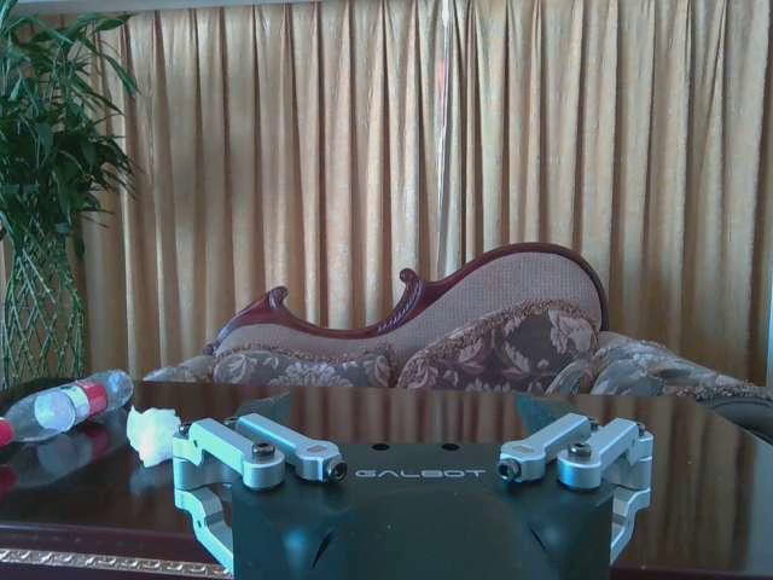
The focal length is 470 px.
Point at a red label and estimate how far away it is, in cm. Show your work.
Position in the image: (94, 392)
Edge pixels: (89, 381), (101, 411)
Size in the image = sqrt((101 - 89)^2 + (411 - 381)^2) = 32 px
True size: about 4.6 cm
Distance = focal length * true size / size in the image = 470 * 4.6 / 32 = 67.6 cm
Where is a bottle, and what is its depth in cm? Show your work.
Position in the image: (46, 413)
Edge pixels: (58, 387), (71, 428)
Size in the image = sqrt((71 - 58)^2 + (428 - 387)^2) = 43 px
True size: about 5.8 cm
Distance = focal length * true size / size in the image = 470 * 5.8 / 43 = 63.4 cm
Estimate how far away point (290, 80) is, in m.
2.520
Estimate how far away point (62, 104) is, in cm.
204.0
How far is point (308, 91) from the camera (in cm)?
251.3
